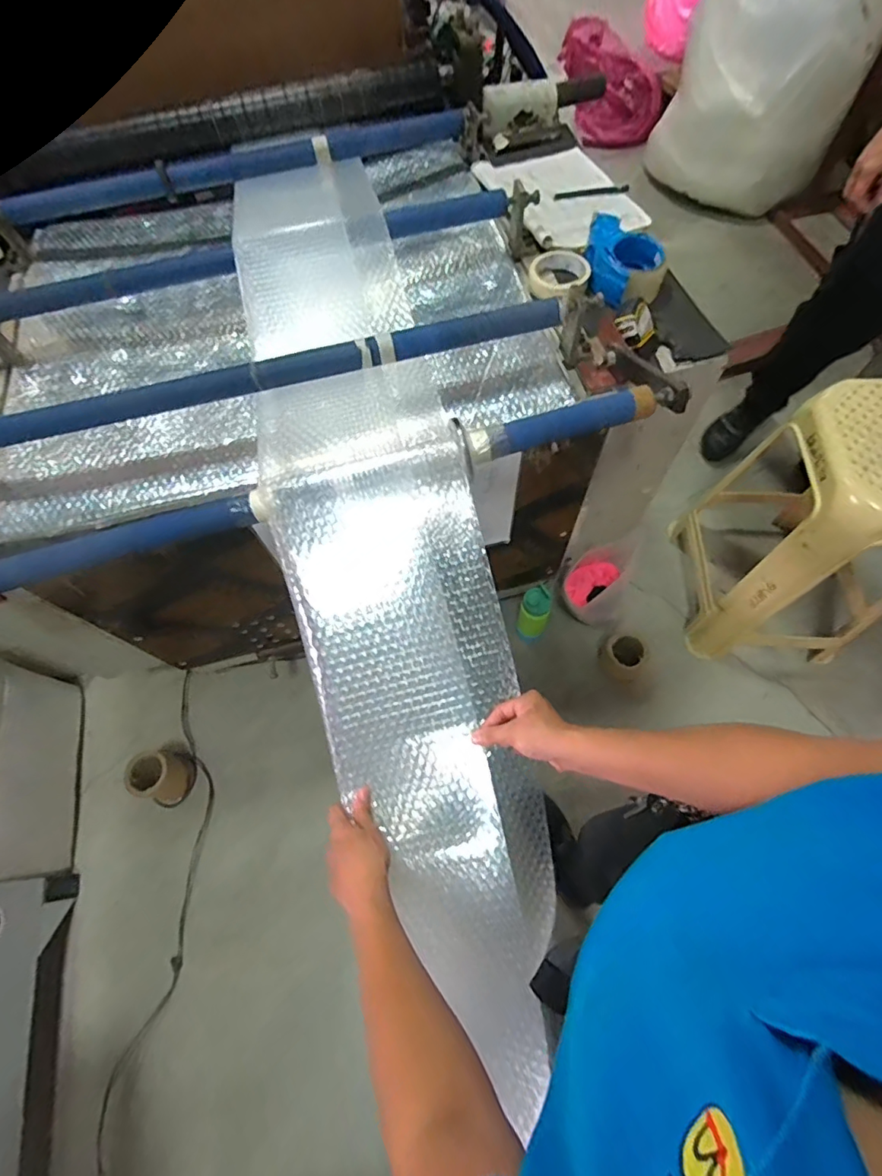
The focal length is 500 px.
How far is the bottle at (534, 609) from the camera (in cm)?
127.3
